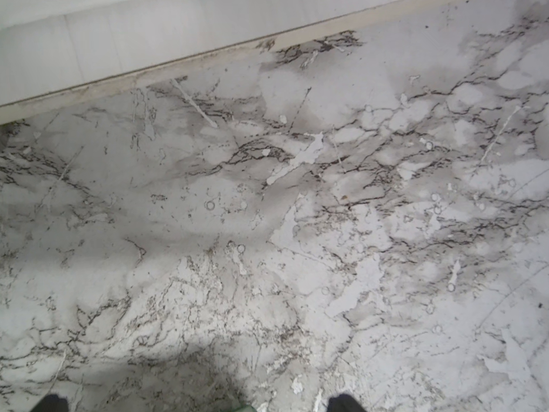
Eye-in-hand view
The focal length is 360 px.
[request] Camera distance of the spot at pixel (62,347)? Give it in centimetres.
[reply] about 17.6 cm
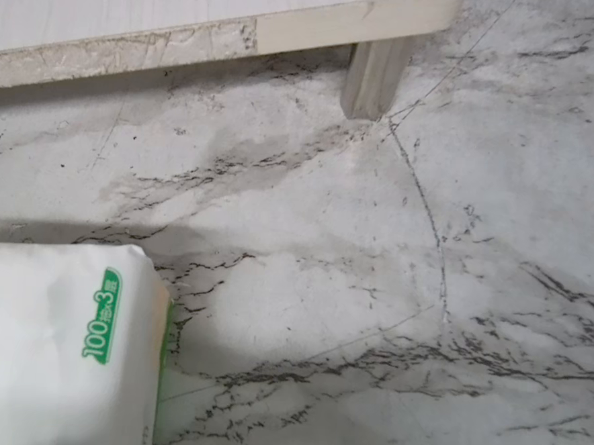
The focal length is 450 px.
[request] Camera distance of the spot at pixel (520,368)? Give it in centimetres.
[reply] about 18.3 cm
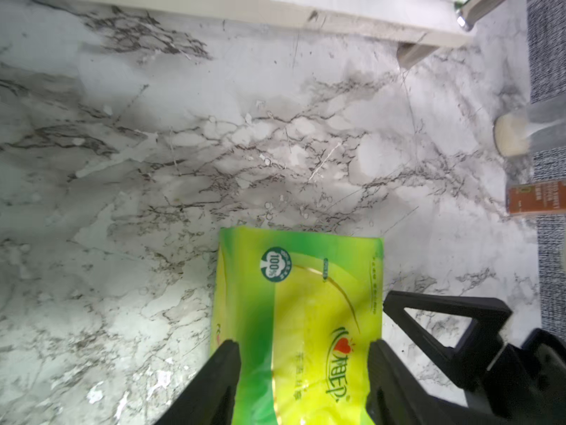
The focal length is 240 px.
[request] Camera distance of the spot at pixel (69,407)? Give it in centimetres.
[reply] about 13.2 cm
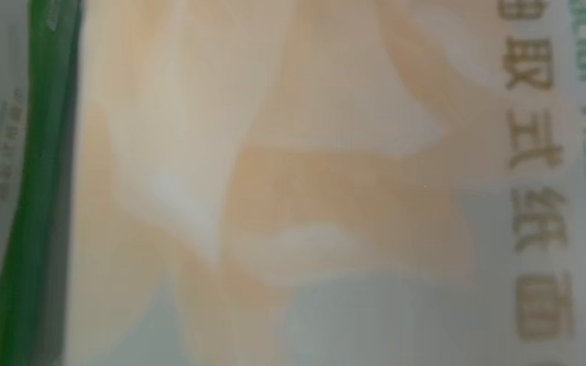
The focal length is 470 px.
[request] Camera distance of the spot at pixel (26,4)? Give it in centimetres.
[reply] about 18.5 cm
